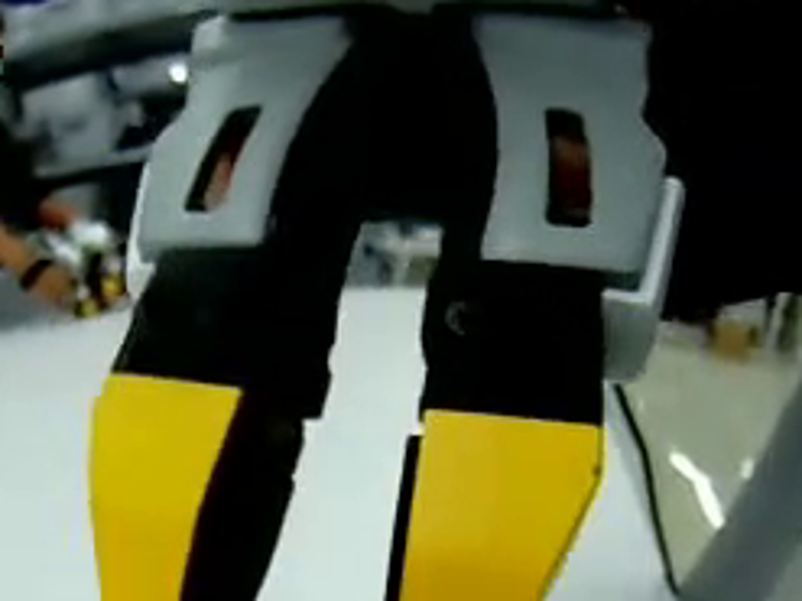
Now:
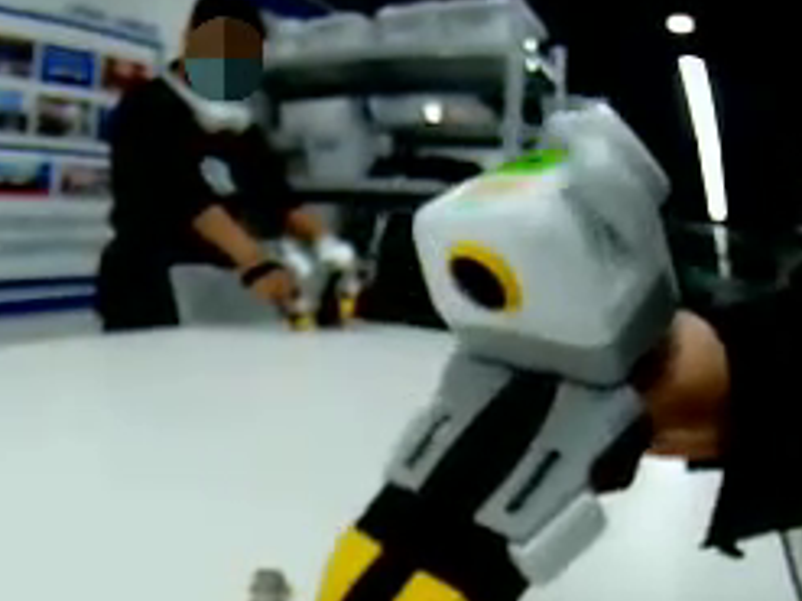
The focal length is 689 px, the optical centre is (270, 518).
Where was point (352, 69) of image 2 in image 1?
[92, 45]
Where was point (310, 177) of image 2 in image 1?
[58, 162]
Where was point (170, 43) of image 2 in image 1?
out of view
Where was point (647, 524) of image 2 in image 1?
hidden
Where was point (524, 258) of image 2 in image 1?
moved
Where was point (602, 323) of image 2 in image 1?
moved
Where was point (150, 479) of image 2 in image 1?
out of view
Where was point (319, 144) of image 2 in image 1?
[66, 127]
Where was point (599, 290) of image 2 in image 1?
moved
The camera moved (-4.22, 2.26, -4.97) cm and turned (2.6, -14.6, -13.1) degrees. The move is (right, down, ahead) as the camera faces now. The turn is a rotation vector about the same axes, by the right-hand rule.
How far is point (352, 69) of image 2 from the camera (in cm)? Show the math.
In image 1: (92, 45)
Lens distortion: too large to triangulate
Depth: about 243.8 cm
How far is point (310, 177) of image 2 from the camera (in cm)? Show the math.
In image 1: (58, 162)
Lens distortion: too large to triangulate
Depth: about 268.1 cm
